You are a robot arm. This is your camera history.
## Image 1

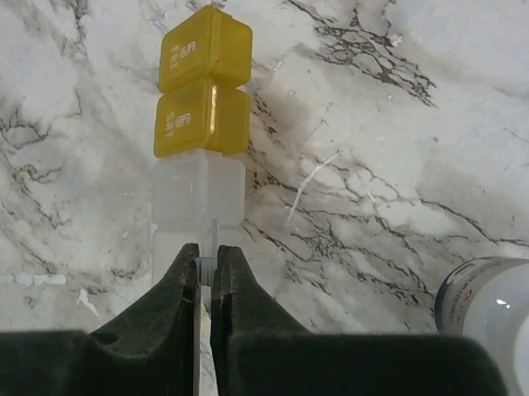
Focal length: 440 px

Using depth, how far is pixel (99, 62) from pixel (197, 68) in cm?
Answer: 11.6 cm
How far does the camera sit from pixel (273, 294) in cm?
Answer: 22.0 cm
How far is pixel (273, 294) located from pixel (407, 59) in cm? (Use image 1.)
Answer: 13.3 cm
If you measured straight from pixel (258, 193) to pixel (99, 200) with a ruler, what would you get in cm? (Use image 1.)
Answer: 9.3 cm
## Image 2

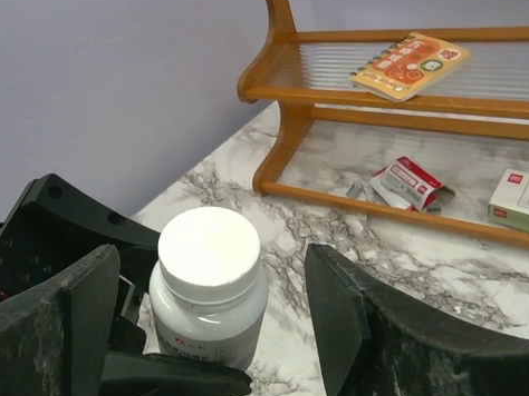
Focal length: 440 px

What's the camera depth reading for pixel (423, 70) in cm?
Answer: 46.7 cm
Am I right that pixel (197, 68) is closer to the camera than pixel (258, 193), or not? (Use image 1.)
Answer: yes
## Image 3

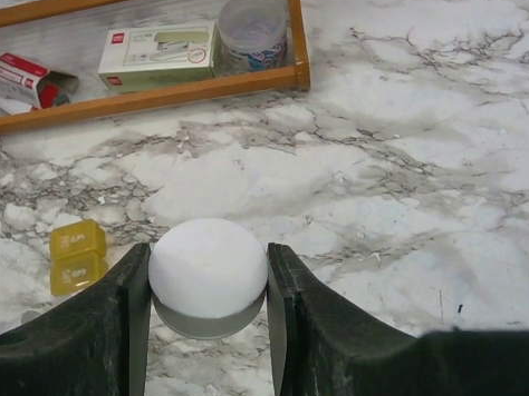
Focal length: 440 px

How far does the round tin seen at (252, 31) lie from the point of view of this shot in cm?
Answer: 37.9 cm
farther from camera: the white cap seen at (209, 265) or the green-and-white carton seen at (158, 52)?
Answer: the green-and-white carton
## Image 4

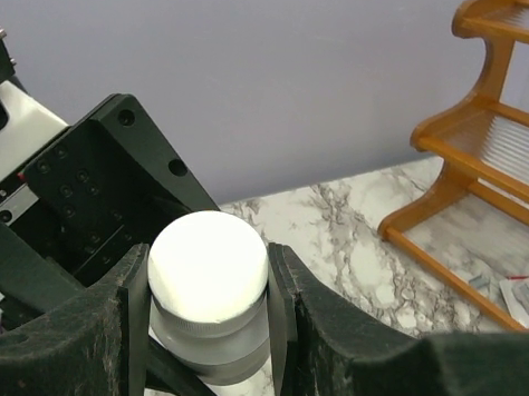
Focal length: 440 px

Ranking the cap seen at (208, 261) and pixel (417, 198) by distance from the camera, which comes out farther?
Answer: pixel (417, 198)
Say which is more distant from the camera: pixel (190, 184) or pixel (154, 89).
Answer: pixel (154, 89)
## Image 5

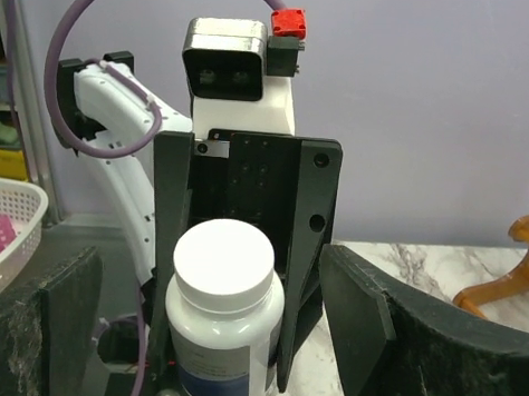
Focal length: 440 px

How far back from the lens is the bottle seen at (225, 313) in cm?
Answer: 16.1 cm
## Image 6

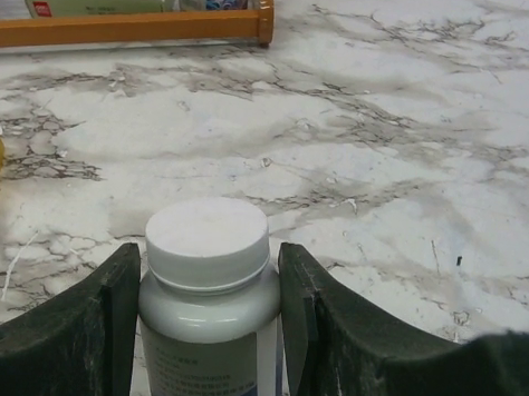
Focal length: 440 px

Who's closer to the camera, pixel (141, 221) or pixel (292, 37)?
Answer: pixel (141, 221)
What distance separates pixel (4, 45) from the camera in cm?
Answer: 32.3 cm
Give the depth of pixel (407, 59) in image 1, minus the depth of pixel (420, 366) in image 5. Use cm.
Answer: 14.2 cm
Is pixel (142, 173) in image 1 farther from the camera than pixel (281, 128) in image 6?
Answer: no
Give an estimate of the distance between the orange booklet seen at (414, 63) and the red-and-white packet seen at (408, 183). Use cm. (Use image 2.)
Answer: 14.0 cm
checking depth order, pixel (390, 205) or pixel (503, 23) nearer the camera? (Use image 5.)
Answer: pixel (503, 23)
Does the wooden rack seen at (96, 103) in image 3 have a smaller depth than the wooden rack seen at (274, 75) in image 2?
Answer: yes
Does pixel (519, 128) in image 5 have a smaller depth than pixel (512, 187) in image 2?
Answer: no
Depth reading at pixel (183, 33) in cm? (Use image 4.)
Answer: 59.8 cm
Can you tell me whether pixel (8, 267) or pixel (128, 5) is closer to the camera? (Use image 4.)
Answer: pixel (8, 267)
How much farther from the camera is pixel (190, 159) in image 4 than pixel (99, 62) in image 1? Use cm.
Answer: 46.4 cm
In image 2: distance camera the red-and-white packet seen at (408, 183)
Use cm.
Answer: 53.7 cm
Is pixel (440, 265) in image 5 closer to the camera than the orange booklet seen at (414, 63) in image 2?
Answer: no
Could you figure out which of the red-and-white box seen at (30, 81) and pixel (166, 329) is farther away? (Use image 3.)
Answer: the red-and-white box seen at (30, 81)
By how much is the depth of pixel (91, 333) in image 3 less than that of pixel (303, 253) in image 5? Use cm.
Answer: 14.2 cm
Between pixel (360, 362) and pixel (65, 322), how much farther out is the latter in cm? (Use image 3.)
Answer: 3.6 cm
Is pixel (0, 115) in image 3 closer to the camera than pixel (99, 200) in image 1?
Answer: no
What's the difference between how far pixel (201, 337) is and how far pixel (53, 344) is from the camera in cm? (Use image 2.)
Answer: 8.0 cm
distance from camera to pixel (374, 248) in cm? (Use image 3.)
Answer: 33.1 cm
